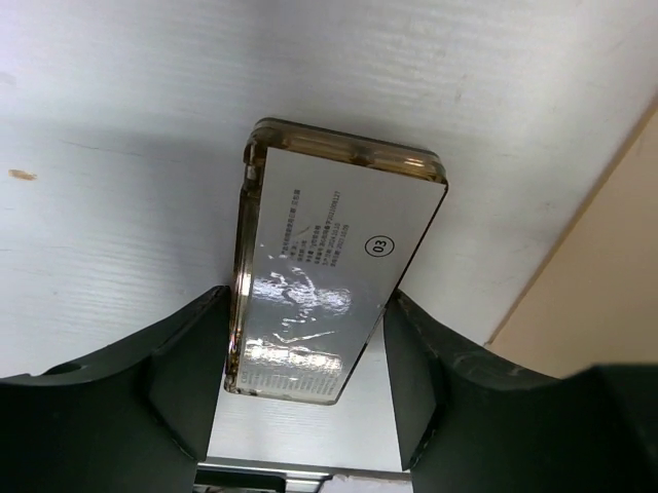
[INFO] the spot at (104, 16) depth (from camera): 8.9 cm.
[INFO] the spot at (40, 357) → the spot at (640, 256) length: 23.3 cm.
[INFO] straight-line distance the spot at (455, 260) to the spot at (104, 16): 12.0 cm.
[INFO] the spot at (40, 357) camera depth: 18.7 cm.
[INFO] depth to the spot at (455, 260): 13.8 cm.
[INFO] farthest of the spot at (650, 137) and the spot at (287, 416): The spot at (287, 416).
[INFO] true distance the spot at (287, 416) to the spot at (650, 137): 19.9 cm.
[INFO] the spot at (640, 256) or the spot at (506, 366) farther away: The spot at (640, 256).
